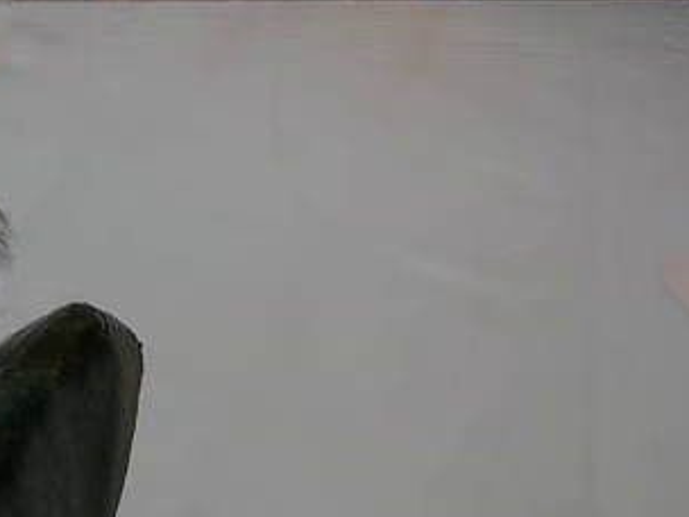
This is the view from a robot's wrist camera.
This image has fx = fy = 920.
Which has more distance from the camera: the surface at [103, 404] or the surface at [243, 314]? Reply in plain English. Probably the surface at [243, 314].
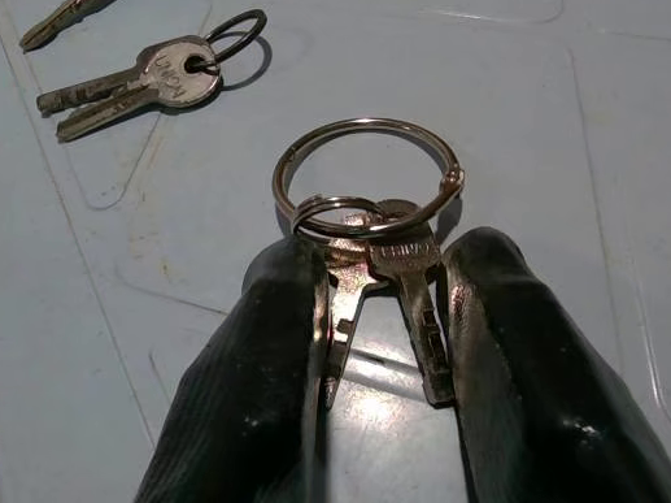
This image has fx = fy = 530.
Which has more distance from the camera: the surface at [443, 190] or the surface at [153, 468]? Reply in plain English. Probably the surface at [443, 190].
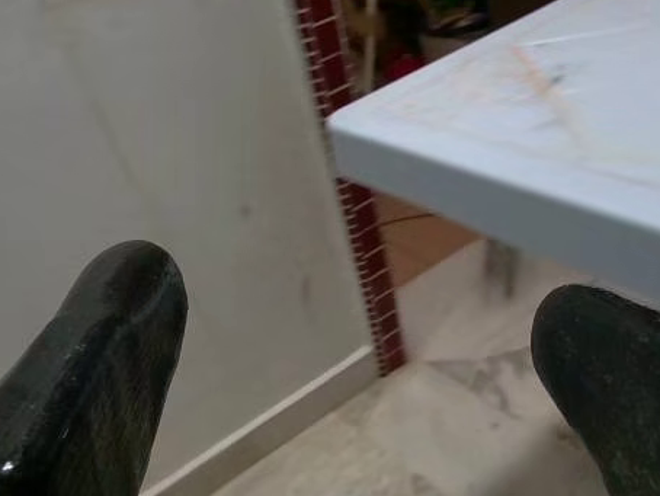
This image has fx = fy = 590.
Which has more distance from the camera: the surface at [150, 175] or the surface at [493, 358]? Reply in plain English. Probably the surface at [493, 358].
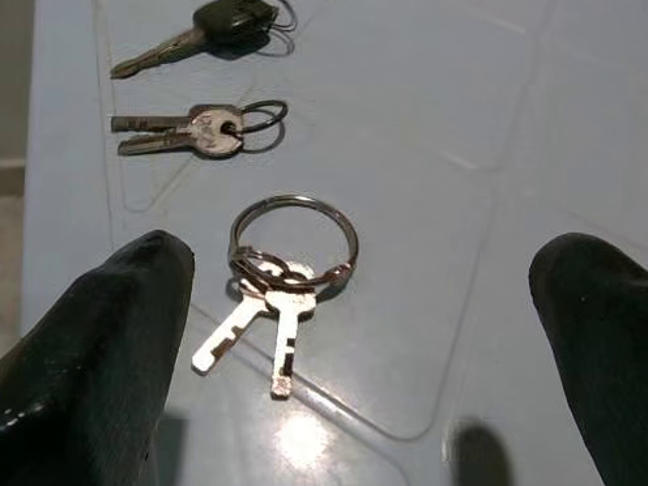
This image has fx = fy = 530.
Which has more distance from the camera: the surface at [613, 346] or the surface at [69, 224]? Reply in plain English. Probably the surface at [69, 224].
